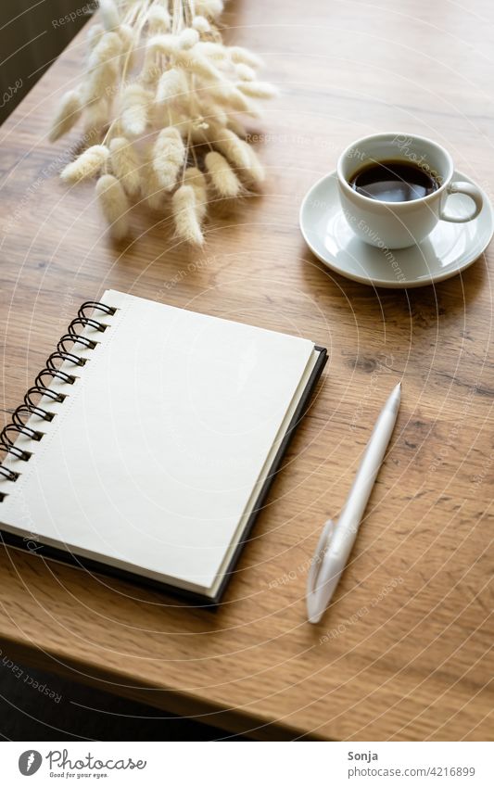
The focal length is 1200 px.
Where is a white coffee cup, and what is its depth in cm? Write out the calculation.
Pixel: (408, 212)
Opposite edges: (339, 184), (480, 199)
Span in pixels = sqrt((480 - 339)^2 + (199 - 184)^2) = 142 px
True span ≈ 9.8 cm
Distance = focal length * true span / span in pixels = 1200 * 9.8 / 142 = 82.8 cm
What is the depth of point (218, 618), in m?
0.706
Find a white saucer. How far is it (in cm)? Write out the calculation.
Pixel: (403, 260)
Opposite edges: (303, 234), (483, 249)
Span in pixels = sqrt((483 - 303)^2 + (249 - 234)^2) = 181 px
True span ≈ 12.8 cm
Distance = focal length * true span / span in pixels = 1200 * 12.8 / 181 = 84.9 cm
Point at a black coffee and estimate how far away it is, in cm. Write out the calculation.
Pixel: (393, 182)
Opposite edges: (348, 180), (438, 183)
Span in pixels = sqrt((438 - 348)^2 + (183 - 180)^2) = 90 px
True span ≈ 6.3 cm
Distance = focal length * true span / span in pixels = 1200 * 6.3 / 90 = 84.0 cm
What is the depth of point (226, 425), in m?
0.761
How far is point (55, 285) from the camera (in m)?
0.880
